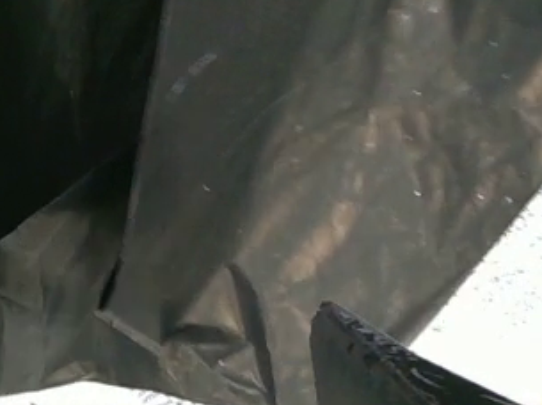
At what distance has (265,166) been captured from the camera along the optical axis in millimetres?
236

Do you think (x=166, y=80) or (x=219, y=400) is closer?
(x=166, y=80)

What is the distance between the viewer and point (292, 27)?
0.230 meters

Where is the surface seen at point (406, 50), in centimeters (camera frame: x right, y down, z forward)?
(4.5, -5.2, 25.0)

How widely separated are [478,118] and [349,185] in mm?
57

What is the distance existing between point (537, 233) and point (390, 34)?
144 millimetres

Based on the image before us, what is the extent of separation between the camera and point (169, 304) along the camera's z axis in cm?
23.0

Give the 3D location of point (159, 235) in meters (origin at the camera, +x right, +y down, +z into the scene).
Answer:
(-0.037, 0.011, 0.223)

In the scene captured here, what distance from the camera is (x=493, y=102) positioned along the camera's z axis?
27.1 cm

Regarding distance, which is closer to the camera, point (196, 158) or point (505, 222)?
point (196, 158)

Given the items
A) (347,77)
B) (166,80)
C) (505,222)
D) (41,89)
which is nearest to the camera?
(166,80)

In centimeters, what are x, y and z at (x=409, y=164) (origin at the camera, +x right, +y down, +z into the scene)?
(4.9, -1.4, 26.4)

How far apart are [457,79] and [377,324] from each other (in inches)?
3.79

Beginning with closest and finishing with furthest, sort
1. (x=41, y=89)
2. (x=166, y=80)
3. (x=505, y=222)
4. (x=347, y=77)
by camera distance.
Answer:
(x=166, y=80) → (x=347, y=77) → (x=41, y=89) → (x=505, y=222)

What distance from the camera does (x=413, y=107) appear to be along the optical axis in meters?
0.258

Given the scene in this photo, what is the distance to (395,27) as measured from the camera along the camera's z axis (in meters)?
0.246

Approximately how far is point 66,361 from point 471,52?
0.647ft

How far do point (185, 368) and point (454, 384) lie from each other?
165 millimetres

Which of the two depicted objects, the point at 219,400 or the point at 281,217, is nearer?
the point at 281,217

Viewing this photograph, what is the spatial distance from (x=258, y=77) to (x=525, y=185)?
0.122 m

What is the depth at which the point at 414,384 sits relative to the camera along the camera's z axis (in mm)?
100

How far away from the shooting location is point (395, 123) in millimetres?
257

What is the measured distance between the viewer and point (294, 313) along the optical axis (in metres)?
0.256
